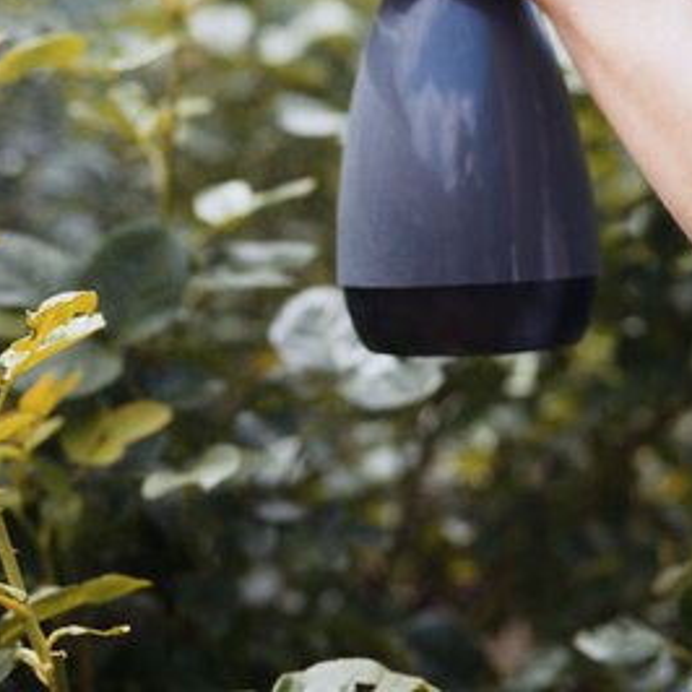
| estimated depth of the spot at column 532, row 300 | 107 centimeters. |
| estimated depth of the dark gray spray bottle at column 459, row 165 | 106 centimeters. |
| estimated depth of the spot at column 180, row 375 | 124 centimeters. |
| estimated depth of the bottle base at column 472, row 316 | 107 centimeters. |
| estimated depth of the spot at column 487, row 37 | 107 centimeters. |
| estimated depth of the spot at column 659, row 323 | 140 centimeters. |
